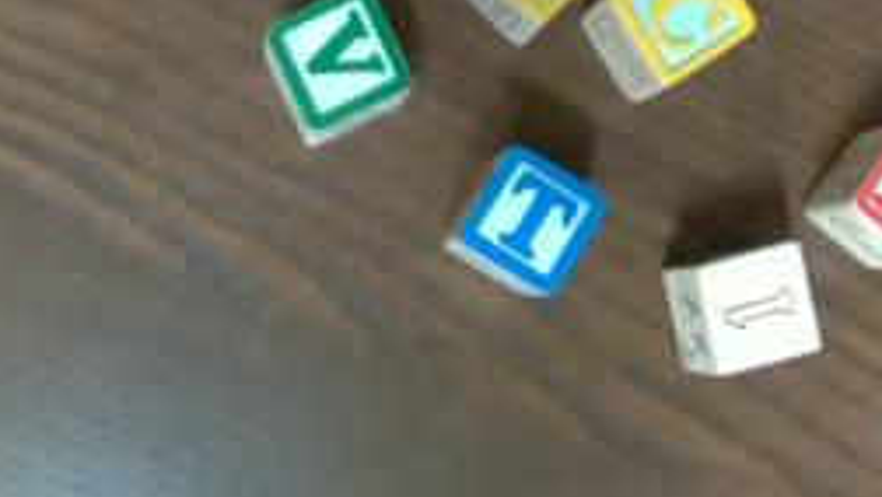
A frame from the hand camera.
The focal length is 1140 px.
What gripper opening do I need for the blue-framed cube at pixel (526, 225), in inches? approximately 1.3 in
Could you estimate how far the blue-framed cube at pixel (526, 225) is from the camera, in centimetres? approximately 29.9 cm
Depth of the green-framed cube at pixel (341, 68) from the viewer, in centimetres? approximately 29.4 cm
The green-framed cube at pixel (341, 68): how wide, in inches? approximately 1.3 in
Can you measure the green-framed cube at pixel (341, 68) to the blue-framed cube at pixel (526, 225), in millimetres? approximately 63 mm
